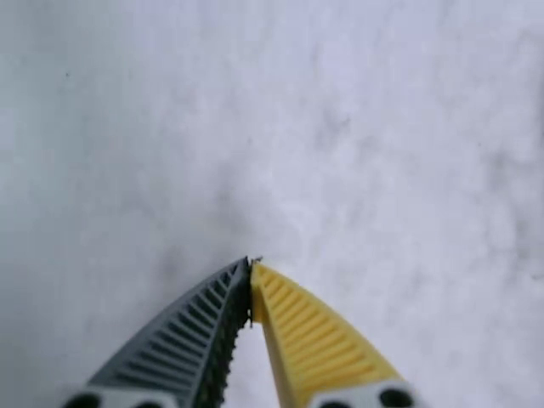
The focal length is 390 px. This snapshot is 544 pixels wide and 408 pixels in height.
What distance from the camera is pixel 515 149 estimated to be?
12.1 cm

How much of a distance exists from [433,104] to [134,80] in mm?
98

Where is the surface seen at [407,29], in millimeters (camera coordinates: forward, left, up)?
(121, -45, 53)

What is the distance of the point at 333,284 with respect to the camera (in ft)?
0.428

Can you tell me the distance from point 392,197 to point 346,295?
36 millimetres

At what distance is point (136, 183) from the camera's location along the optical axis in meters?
0.134

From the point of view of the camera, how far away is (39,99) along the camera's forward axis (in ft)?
0.441

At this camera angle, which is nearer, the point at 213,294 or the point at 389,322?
the point at 213,294

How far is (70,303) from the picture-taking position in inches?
5.51

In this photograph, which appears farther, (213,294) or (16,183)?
(16,183)

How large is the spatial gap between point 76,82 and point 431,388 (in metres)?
0.159

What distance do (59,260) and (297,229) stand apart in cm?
8.6

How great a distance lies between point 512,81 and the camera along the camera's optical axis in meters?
0.120

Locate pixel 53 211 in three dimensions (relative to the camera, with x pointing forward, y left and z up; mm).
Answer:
(137, 74, -4)

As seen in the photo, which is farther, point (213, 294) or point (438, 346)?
point (438, 346)

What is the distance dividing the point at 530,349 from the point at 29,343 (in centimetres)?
17.5

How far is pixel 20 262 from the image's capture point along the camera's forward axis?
140mm

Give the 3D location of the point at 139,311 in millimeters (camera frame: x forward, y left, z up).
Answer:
(138, 44, -40)

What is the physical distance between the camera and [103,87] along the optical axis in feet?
0.434

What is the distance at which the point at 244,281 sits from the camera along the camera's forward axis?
117 millimetres

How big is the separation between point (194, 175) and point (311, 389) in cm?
7.8
